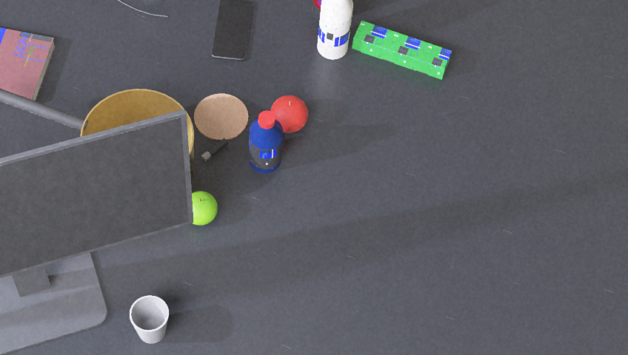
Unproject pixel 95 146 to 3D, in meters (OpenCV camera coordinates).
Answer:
(-0.316, -0.045, 1.813)

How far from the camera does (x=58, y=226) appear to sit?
1.98 metres

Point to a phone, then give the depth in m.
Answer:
(232, 29), 2.467 m

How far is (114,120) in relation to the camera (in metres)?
2.32

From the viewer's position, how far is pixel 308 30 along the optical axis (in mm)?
2486

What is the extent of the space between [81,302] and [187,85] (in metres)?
0.49

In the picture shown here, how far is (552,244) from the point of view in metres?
2.28

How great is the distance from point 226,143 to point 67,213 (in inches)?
18.18

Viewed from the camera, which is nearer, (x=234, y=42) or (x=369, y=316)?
(x=369, y=316)

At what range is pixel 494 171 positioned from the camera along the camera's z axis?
2.35m

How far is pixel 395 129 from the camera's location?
2.38 metres

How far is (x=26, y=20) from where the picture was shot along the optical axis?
8.076 ft

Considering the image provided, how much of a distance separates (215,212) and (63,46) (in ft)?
1.59

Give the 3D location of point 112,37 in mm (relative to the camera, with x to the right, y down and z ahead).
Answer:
(-393, -274, 2453)

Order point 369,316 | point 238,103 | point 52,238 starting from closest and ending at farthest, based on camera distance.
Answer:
point 52,238 < point 369,316 < point 238,103

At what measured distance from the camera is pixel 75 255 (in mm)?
2084

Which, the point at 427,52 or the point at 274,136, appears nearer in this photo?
the point at 274,136

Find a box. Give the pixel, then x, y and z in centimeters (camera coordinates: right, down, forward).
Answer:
[401,49], at (17.0, -24.7, 242.8)

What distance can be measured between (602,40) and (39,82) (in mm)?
1109
